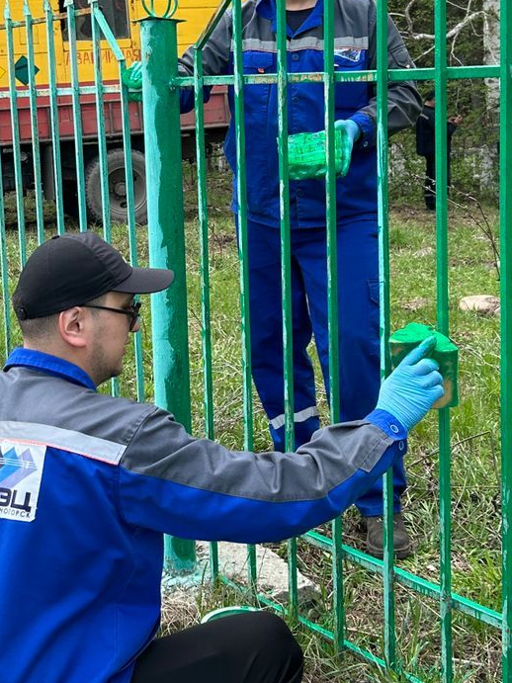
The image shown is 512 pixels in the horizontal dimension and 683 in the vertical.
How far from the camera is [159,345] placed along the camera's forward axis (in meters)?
3.07

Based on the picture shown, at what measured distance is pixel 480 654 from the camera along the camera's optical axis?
2.88 meters

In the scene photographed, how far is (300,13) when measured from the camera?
3.28m

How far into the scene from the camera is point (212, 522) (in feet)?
6.27

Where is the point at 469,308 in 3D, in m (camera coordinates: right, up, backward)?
(1.32, 0.22, -6.71)

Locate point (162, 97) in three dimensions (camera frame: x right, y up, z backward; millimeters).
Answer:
(-265, 692, -2941)

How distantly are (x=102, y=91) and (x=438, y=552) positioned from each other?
1.74 m

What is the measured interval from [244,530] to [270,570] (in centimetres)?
143

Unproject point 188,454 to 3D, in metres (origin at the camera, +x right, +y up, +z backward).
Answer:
(-0.12, -0.19, -1.90)

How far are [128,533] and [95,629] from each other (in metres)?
0.17

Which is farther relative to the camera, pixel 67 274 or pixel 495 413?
pixel 495 413

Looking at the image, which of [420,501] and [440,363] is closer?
[440,363]

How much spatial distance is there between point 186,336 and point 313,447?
3.53 ft

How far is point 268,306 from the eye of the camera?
3596mm

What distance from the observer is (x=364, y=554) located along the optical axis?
2.75m

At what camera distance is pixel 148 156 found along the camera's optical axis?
298 centimetres

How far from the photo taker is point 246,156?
2.94 metres

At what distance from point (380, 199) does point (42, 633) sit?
117 centimetres

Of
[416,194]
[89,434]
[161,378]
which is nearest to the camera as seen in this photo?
[89,434]

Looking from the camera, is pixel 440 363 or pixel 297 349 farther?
pixel 297 349

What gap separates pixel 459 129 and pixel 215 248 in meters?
6.48

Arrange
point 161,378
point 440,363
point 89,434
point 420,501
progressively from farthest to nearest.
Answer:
point 420,501, point 161,378, point 440,363, point 89,434

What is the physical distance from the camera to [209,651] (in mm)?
2093
